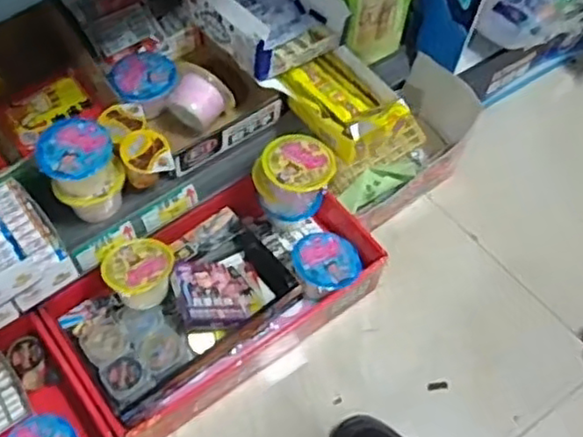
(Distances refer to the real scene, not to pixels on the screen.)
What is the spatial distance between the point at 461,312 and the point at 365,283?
0.17 m

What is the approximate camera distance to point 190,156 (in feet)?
2.95

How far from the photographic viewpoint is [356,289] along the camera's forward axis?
97.4 cm

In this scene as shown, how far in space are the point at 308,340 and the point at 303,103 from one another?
1.155 feet

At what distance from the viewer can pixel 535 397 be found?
0.98 m

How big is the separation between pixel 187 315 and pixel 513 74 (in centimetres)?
77.7

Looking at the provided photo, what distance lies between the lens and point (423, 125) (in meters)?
1.16

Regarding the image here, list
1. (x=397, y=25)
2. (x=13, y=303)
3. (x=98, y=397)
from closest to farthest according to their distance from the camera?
(x=13, y=303) < (x=98, y=397) < (x=397, y=25)

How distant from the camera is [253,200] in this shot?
100.6 cm

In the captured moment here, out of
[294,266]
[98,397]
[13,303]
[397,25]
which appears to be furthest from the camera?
[397,25]

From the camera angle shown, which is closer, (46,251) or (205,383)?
(46,251)

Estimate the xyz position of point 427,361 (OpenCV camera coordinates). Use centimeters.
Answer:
(19.8, 21.4, 100.2)

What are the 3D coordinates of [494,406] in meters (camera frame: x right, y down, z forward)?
(0.287, 0.271, 0.974)

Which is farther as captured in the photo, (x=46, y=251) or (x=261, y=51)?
(x=261, y=51)

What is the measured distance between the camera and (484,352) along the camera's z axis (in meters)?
1.01

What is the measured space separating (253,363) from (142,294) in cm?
18.6

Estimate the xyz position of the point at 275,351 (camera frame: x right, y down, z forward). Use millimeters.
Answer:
(-24, 190, 933)

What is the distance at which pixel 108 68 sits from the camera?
951 millimetres

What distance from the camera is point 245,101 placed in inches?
38.73

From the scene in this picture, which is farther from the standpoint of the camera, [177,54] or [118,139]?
[177,54]

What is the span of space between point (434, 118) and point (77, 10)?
1.948ft

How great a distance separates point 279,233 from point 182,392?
0.985ft

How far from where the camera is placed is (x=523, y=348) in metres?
1.01
